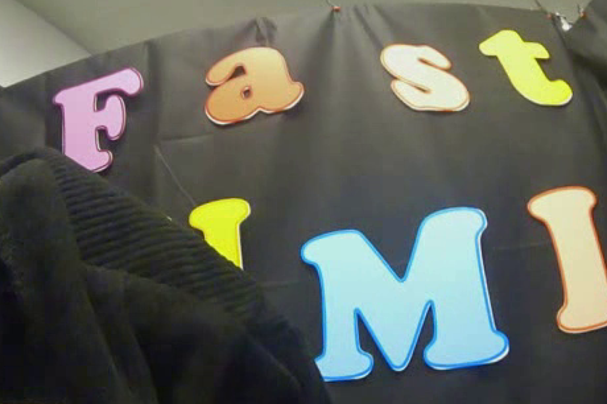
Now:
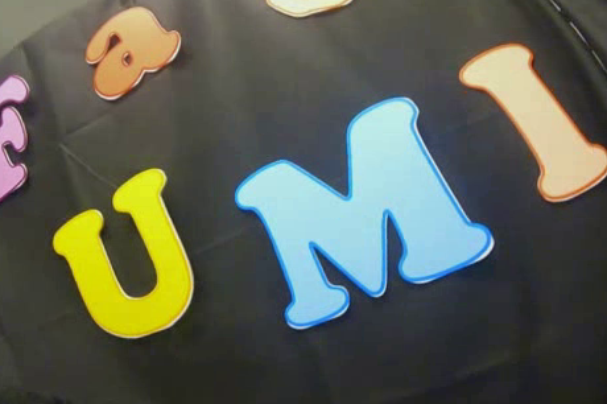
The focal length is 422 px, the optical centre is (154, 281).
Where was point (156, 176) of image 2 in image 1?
[240, 206]
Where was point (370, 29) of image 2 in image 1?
[470, 138]
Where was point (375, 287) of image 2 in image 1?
[398, 362]
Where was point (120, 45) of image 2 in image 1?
[244, 78]
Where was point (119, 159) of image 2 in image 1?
[208, 179]
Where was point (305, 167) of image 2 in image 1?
[373, 242]
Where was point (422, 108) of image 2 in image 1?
[490, 223]
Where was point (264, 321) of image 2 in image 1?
[294, 364]
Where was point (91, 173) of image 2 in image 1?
[176, 183]
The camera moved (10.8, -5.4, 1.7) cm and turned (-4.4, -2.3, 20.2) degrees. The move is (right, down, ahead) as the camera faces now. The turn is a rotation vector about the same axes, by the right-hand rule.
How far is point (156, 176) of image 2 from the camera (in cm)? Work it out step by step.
Same point in image 1: (240, 206)
Lens distortion: too large to triangulate
Depth by eye ≈ 71.6 cm
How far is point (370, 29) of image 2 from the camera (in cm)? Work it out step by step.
Same point in image 1: (470, 138)
Lens distortion: too large to triangulate
Depth by eye ≈ 53.2 cm
